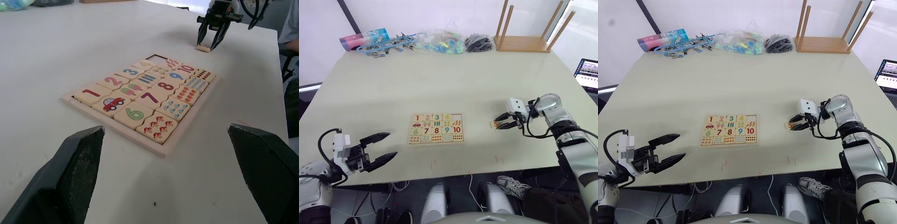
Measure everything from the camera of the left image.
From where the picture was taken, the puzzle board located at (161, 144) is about 15.8 cm away.
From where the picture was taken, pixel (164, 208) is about 11.7 cm away.
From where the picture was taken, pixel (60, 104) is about 18.3 cm away.
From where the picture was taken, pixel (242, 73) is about 32.3 cm away.
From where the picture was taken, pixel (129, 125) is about 16.9 cm away.
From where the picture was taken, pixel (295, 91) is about 75.7 cm away.
